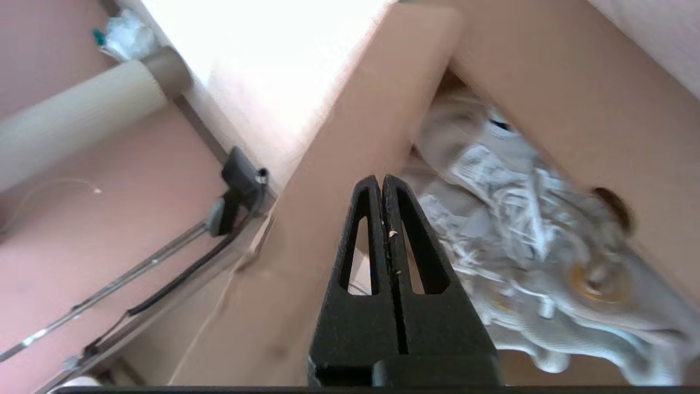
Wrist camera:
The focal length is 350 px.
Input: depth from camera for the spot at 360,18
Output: around 0.376m
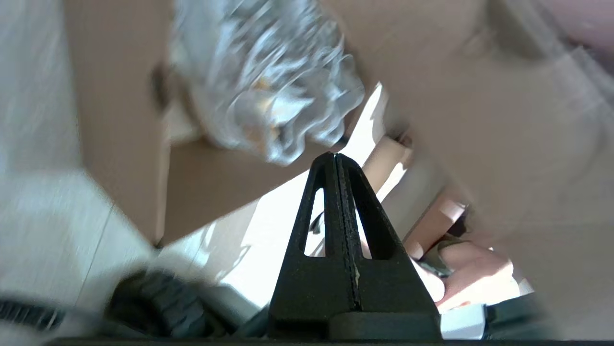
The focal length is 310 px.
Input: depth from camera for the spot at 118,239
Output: around 0.385m
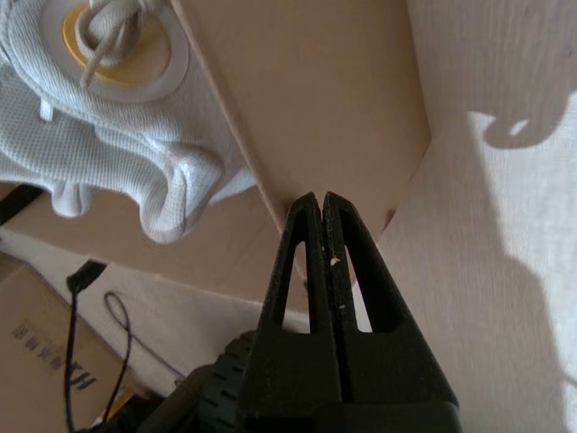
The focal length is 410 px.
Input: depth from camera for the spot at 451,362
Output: around 0.378m
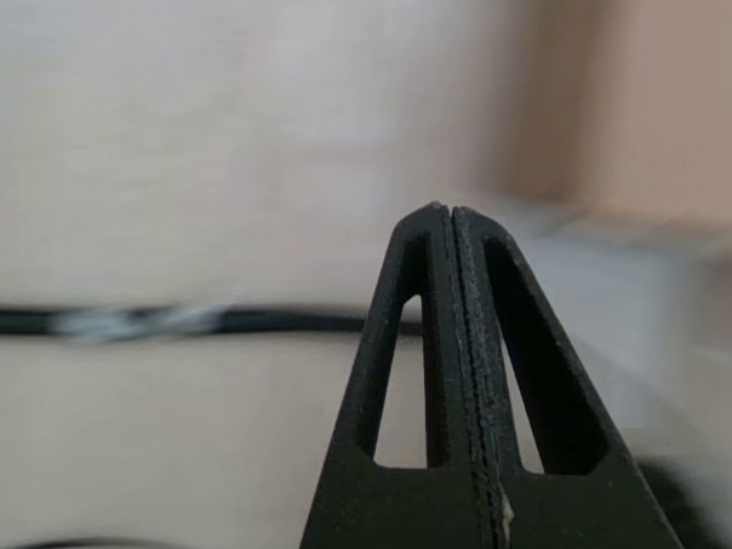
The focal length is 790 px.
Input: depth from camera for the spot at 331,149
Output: around 0.557m
